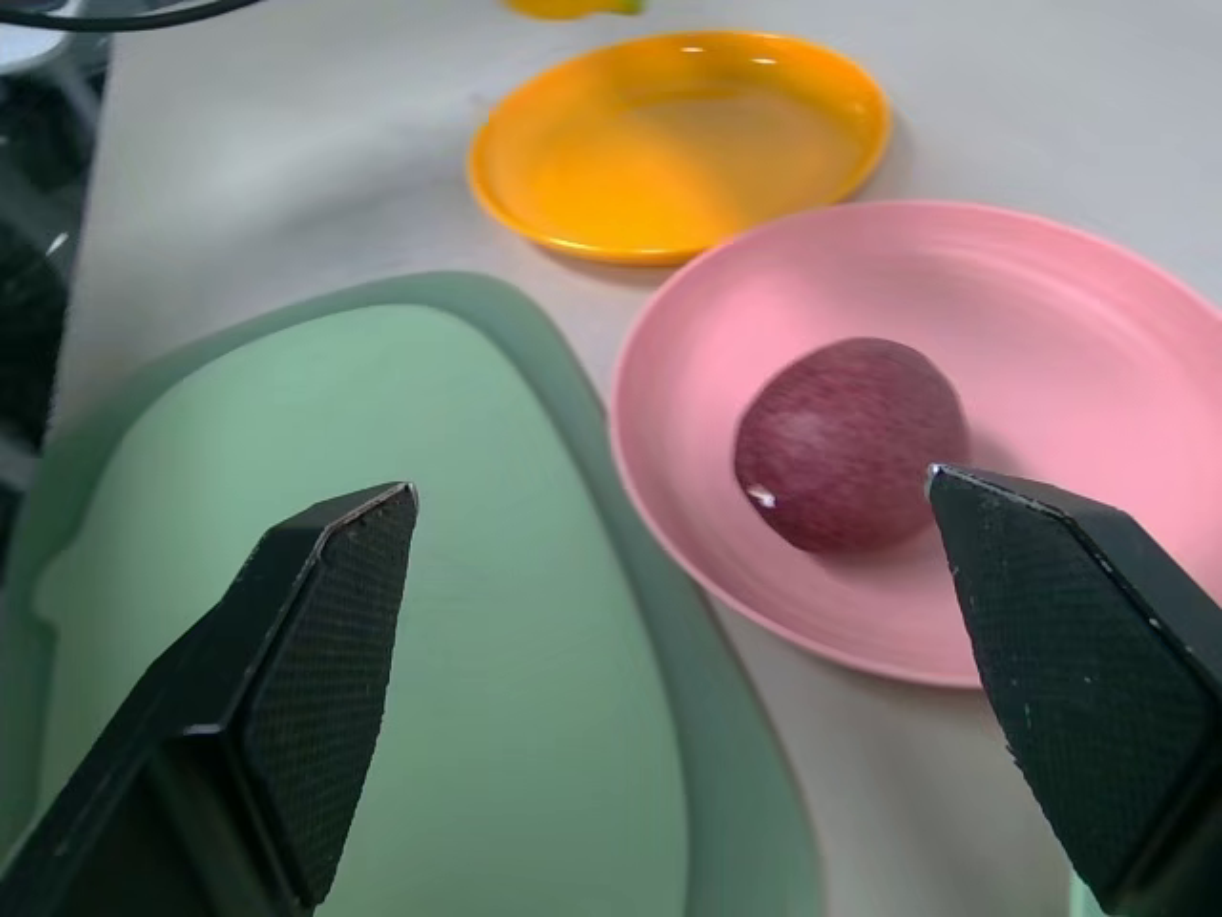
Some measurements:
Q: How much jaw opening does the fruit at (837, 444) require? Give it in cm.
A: roughly 6.4 centimeters
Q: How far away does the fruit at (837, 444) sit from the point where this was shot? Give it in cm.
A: roughly 19.2 centimeters
